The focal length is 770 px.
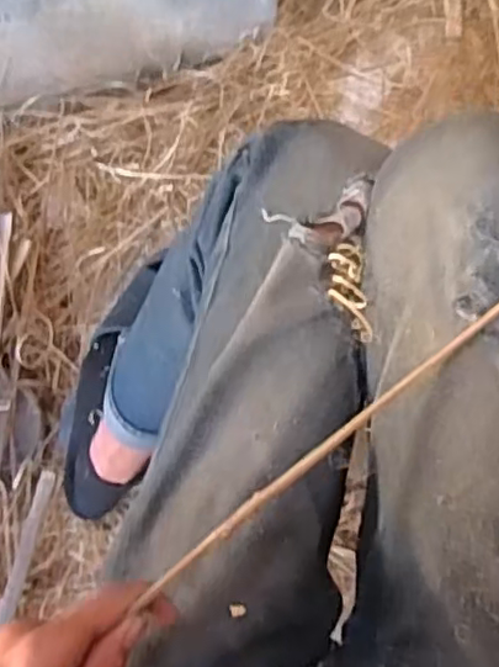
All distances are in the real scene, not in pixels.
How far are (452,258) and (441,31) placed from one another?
2.562 ft

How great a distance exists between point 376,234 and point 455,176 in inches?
2.21

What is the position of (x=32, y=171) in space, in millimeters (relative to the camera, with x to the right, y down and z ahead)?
(-285, -213, 1001)

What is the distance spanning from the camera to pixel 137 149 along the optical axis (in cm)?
99.4

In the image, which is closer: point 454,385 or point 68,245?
point 454,385

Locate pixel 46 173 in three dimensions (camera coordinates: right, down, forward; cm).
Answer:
(-26.7, -21.1, 99.9)

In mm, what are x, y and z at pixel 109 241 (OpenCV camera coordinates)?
(-178, -118, 971)

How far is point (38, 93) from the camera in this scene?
100.6 cm

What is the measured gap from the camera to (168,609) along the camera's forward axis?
1.411 feet

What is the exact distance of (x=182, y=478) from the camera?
0.459 meters

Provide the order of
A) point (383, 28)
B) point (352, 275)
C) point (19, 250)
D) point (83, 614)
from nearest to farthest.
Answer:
point (83, 614) < point (352, 275) < point (19, 250) < point (383, 28)

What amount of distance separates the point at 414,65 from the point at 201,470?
79.3cm

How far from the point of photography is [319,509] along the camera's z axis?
0.465m

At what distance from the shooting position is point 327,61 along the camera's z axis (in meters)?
1.045

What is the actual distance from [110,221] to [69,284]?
3.83 inches

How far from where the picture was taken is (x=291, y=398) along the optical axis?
17.81 inches

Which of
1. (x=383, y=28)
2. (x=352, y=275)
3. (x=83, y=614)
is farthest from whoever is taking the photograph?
(x=383, y=28)

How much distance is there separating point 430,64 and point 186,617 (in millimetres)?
858

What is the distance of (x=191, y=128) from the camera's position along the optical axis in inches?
39.33

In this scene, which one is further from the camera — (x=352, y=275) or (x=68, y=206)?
(x=68, y=206)

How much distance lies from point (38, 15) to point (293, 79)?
0.336 metres

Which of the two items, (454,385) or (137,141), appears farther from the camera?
(137,141)

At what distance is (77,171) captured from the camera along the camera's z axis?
987 millimetres
